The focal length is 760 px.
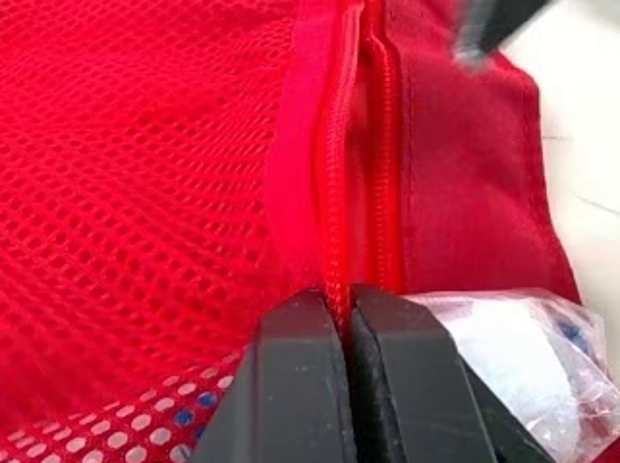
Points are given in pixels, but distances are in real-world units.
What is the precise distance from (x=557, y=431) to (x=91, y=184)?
9.3cm

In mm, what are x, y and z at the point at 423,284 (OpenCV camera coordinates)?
(19, 9, 129)

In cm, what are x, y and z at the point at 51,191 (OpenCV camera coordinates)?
(-5.0, -0.7, 14.2)

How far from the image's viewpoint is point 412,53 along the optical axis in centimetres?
16.5

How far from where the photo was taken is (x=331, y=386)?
0.226ft

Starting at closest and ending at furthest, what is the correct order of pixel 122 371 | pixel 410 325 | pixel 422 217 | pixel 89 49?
1. pixel 410 325
2. pixel 122 371
3. pixel 422 217
4. pixel 89 49

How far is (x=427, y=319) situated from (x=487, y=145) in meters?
0.085

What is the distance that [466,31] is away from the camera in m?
0.117

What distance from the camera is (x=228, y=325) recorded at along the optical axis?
116 millimetres

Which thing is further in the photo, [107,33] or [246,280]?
[107,33]

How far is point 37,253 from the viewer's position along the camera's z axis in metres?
0.130

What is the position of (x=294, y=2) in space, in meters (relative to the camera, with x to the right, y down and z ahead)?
(-0.004, -0.056, 0.185)

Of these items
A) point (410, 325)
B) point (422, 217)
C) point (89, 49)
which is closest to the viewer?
point (410, 325)

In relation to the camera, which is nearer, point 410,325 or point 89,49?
point 410,325

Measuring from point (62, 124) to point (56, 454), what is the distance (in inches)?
3.20

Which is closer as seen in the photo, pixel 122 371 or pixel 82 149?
pixel 122 371

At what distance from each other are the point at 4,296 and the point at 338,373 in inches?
2.94

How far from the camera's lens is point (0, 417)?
10.8cm

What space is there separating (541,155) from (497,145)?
0.47 inches

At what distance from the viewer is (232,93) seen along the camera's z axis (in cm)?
16.3

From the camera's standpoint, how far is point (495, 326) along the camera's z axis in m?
0.109

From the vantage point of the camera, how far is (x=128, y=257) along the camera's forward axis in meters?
0.130

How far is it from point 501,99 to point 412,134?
32 mm
